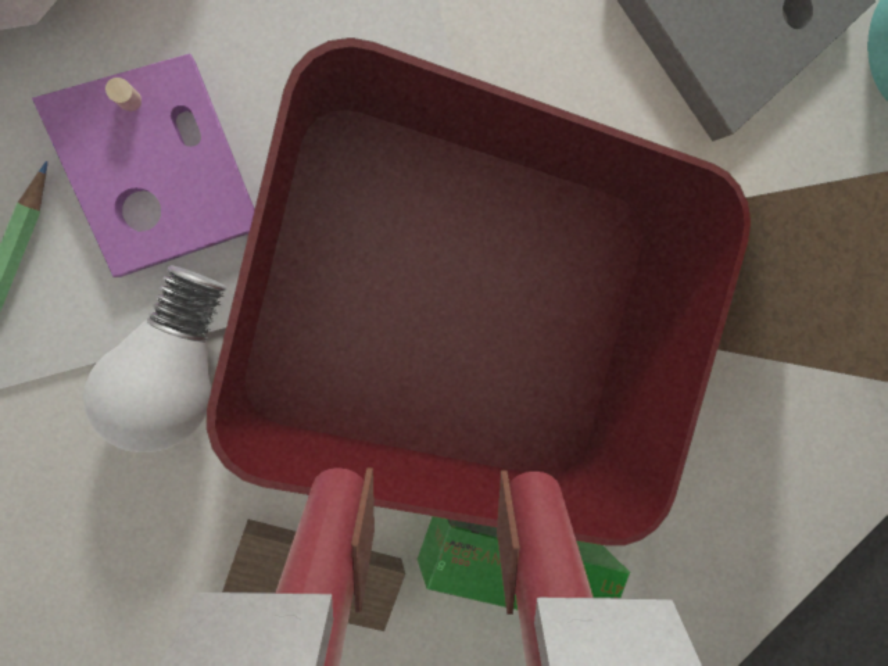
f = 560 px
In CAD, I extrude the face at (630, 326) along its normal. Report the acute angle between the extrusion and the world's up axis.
90 deg.

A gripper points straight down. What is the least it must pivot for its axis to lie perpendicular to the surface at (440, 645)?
0 deg.

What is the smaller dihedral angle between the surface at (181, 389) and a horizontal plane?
46 deg.

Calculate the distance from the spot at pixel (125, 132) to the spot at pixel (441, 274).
156 mm.

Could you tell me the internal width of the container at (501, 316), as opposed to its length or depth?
158 mm.

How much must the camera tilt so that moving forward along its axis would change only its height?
13 deg.

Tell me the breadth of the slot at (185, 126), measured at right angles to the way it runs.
10 mm.

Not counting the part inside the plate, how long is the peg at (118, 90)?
13 mm.

